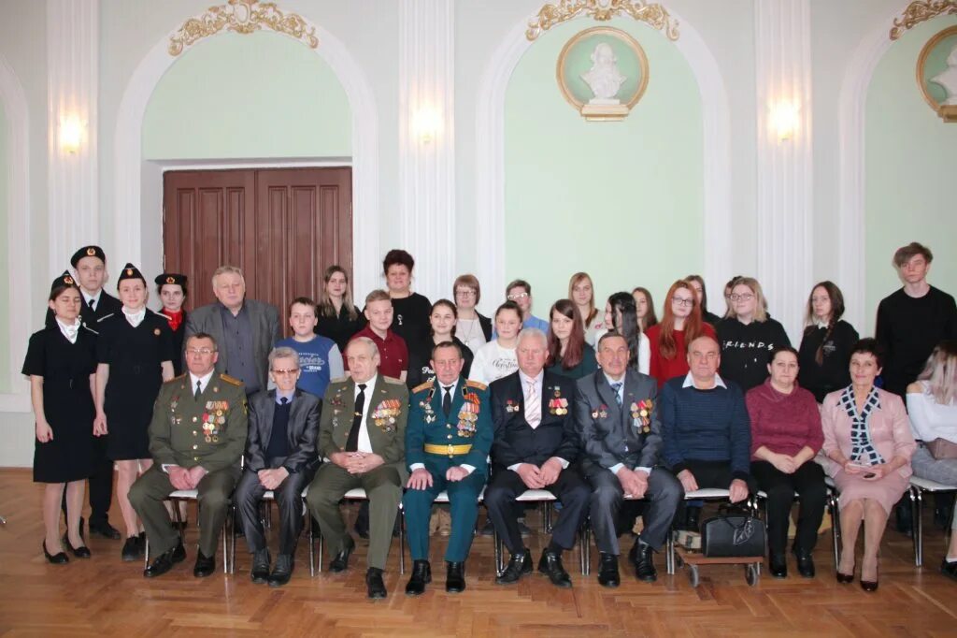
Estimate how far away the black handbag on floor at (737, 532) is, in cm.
375.8
